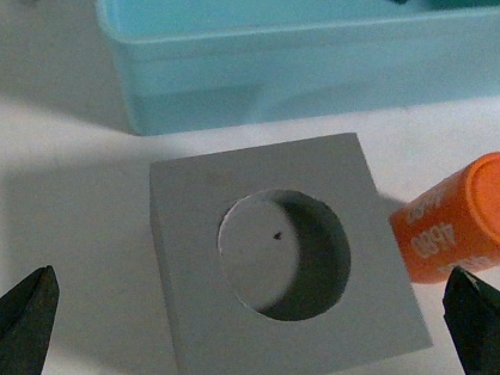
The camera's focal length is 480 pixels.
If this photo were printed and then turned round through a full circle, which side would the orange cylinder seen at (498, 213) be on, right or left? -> right
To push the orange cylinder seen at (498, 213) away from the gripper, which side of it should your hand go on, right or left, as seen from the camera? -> left
